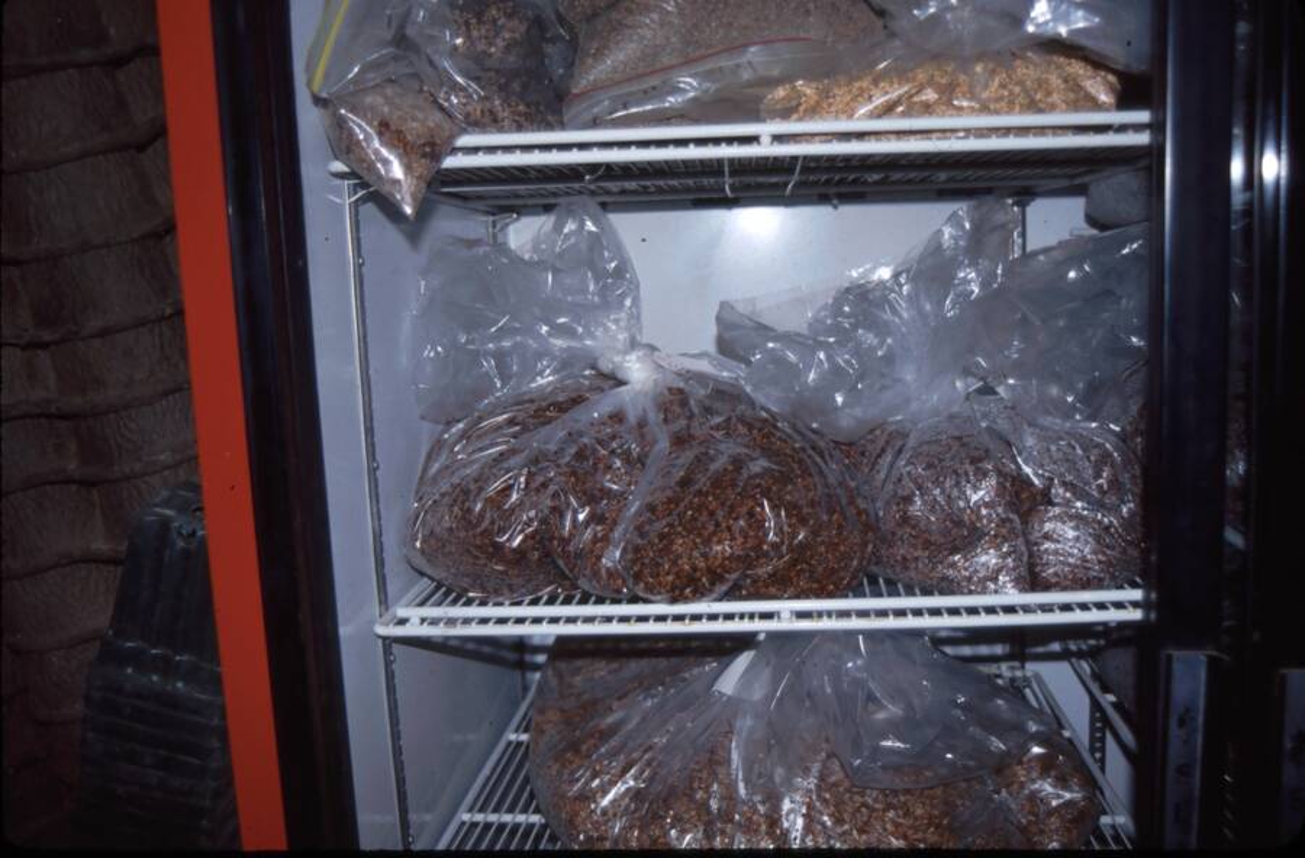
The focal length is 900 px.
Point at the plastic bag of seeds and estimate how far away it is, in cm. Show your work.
Position in the image: (795, 751)
Opposite edges: (534, 734), (1086, 773)
Size in the image = sqrt((1086 - 534)**2 + (773 - 734)**2) = 553 px
Real size ~ 41.6 cm
Depth = focal length * real size / size in the image = 900 * 41.6 / 553 = 67.7 cm
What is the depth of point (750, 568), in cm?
61.3
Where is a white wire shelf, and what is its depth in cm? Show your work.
Position in the image: (798, 157)
Opposite edges: (334, 168), (1146, 145)
Size in the image = sqrt((1146 - 334)**2 + (168 - 145)**2) = 812 px
Real size ~ 61.0 cm
Depth = focal length * real size / size in the image = 900 * 61.0 / 812 = 67.6 cm
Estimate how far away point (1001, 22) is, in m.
0.608
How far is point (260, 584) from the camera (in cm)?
56.7
